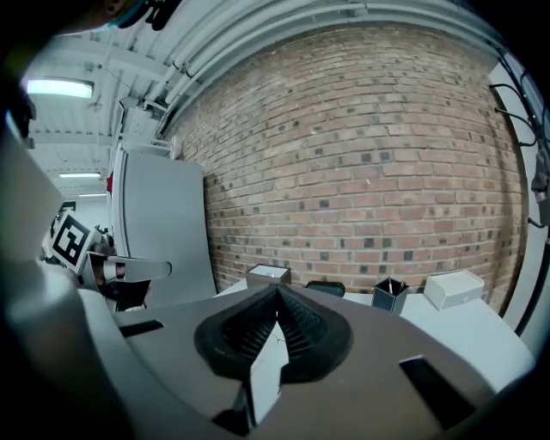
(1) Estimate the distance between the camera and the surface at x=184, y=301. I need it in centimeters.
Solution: 62.7
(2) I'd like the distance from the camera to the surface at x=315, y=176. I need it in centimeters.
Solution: 55.0
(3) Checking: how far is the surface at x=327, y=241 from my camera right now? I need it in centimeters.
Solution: 55.4
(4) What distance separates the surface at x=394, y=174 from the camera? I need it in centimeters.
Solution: 40.3
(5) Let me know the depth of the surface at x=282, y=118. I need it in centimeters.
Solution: 58.7
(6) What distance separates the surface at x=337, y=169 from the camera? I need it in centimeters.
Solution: 50.7
